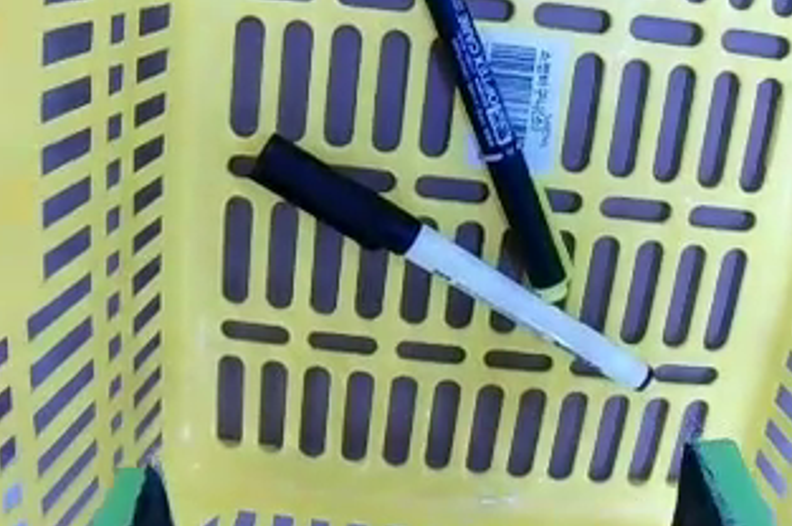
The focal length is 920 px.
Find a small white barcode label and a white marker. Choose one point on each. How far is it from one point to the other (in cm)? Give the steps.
Small white barcode label: at (530, 64), depth ≈ 25.3 cm
White marker: at (287, 170), depth ≈ 25.3 cm
Difference in the image plane ≈ 7.4 cm
Depth difference = 25.3 - 25.3 = 0.0 cm
Distance = √(difference in the image plane² + depth difference²) = √(7.4² + 0.0²) = 7.4 cm
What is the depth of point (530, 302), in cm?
26.3
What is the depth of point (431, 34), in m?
0.252
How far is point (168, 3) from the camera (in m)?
0.237
